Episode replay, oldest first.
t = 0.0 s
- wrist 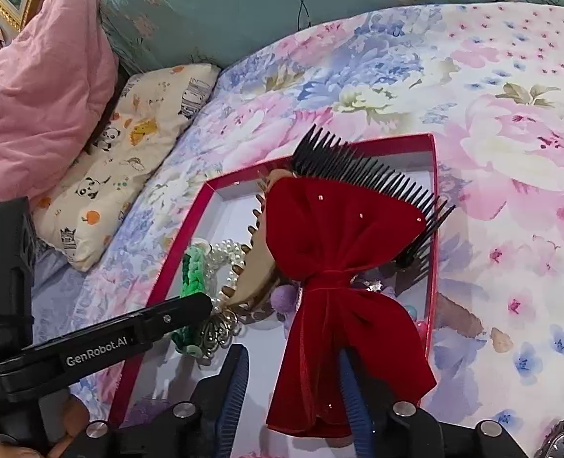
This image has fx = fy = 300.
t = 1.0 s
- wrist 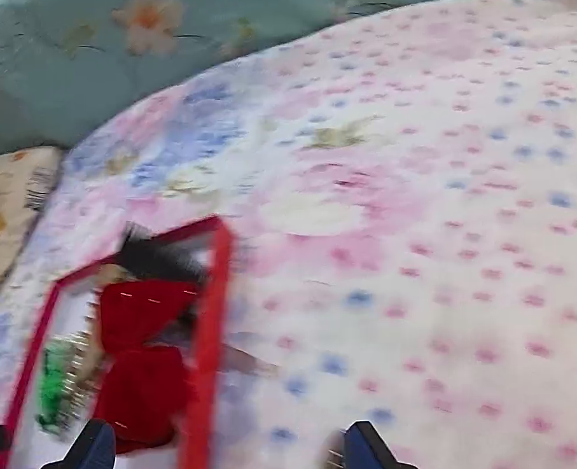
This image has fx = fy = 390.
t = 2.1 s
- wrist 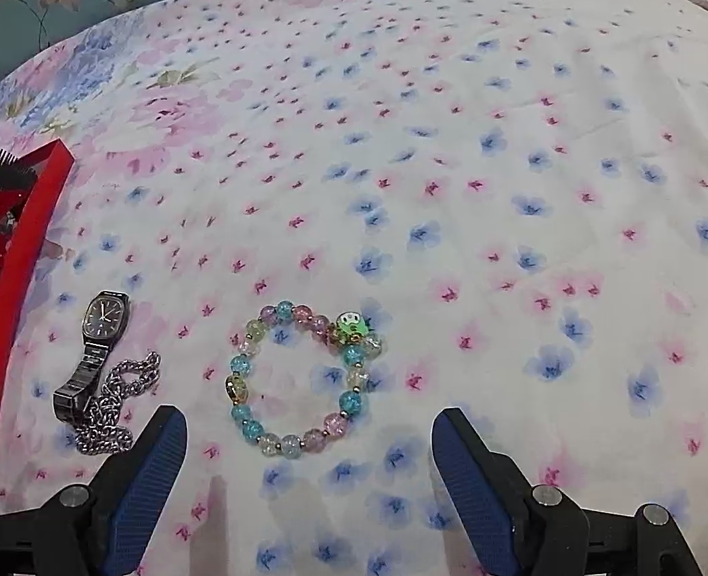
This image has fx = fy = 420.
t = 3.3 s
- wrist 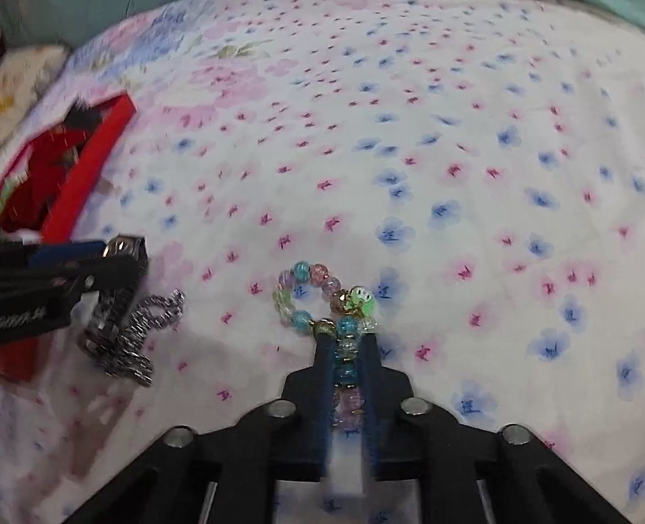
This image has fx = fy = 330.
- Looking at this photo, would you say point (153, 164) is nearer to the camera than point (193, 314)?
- No.
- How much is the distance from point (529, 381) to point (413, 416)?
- 5.7 cm.
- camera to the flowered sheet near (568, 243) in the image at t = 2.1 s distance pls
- 16.1 cm.
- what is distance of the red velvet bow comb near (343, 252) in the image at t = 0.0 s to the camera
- 13.4 cm.
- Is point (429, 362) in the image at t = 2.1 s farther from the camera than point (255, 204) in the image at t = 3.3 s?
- No.
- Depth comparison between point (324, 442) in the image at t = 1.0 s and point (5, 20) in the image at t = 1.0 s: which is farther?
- Point (5, 20) in the image at t = 1.0 s.
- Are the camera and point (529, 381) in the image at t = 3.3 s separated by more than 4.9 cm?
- Yes.
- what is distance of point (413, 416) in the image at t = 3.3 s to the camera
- 7.4 cm.
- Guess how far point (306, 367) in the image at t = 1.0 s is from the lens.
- 21.6 cm.
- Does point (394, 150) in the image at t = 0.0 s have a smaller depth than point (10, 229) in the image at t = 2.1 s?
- Yes.
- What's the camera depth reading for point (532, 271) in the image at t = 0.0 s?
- 11.6 cm.
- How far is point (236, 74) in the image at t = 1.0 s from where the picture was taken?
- 44.4 cm.
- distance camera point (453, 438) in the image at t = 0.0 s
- 5.8 cm.
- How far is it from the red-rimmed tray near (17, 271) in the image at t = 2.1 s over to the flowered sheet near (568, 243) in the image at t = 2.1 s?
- 33.5 cm.
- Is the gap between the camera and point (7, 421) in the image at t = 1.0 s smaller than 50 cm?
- Yes.
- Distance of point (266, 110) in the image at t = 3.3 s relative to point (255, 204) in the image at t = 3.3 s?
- 11.2 cm.
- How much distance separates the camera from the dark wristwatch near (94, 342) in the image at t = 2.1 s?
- 21.0 cm.
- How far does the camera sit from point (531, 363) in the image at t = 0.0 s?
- 9.5 cm.
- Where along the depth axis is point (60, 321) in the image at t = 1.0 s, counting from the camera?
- 34.2 cm.
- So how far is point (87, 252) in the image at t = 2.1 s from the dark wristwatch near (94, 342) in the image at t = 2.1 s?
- 7.4 cm.
